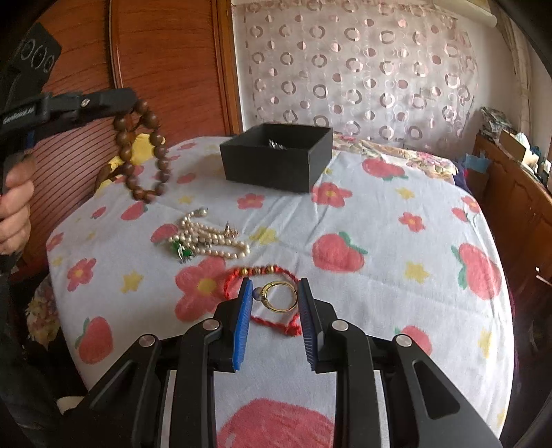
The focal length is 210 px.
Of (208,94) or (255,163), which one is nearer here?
(255,163)

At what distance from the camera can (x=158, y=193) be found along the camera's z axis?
0.154m

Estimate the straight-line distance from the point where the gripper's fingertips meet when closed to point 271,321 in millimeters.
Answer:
28

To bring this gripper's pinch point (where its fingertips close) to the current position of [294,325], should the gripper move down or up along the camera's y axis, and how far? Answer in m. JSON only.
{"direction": "down", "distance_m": 0.026}

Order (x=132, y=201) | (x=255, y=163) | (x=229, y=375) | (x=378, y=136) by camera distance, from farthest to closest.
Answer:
(x=378, y=136) > (x=132, y=201) > (x=255, y=163) > (x=229, y=375)

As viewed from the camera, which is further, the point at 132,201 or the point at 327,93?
the point at 327,93

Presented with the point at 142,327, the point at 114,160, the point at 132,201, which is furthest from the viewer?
the point at 114,160

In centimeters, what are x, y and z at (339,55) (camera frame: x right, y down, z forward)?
(57.8, -159.1, 134.1)

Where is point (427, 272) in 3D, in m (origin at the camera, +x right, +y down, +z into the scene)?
(0.141, 0.037, 0.156)

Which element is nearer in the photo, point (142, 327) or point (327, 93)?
point (142, 327)

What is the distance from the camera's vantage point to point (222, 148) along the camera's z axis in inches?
10.39

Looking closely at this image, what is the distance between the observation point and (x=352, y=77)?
1442 mm

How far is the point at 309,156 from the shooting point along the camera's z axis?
223 millimetres

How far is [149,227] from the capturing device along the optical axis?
22.9 cm

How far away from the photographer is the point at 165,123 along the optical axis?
0.862 metres

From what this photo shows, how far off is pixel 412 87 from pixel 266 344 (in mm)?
2115

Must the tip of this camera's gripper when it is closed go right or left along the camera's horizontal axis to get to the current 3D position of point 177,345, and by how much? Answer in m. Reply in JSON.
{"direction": "left", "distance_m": 0.039}

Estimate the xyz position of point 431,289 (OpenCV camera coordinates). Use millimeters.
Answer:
(136, 49, 143)

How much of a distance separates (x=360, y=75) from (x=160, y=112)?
5.450ft

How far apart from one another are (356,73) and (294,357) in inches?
82.81

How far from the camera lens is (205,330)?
71 millimetres

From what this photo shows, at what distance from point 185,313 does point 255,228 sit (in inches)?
4.28

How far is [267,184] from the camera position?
0.890 ft

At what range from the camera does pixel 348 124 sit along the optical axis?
1770 mm

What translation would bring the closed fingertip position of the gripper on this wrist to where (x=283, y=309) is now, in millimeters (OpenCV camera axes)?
(5, 19, 17)

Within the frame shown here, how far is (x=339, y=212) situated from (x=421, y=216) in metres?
0.109

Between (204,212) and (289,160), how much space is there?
115mm
